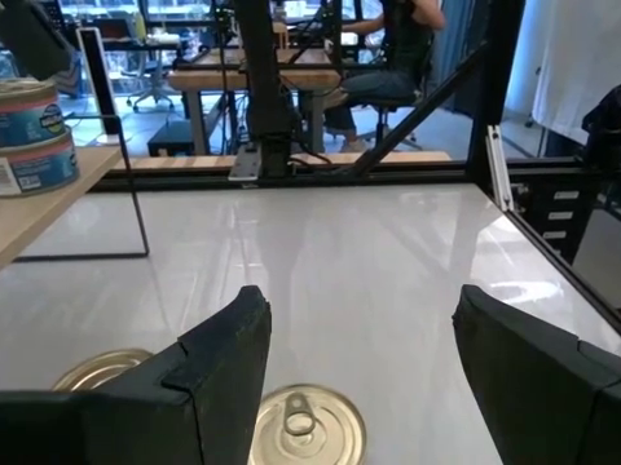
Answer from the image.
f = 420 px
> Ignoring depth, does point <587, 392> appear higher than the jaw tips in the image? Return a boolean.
false
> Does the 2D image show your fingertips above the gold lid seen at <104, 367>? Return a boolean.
true
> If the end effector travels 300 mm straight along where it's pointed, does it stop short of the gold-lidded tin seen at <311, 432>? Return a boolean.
false
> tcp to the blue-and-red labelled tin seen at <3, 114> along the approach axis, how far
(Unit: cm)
~24.0 cm
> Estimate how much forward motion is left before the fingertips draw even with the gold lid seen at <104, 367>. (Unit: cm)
~17.5 cm
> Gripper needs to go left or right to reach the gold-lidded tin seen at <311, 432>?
left
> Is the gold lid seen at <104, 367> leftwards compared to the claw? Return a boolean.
true
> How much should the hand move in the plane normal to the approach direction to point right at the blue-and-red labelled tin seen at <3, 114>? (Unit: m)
0.261 m left; 0.035 m up
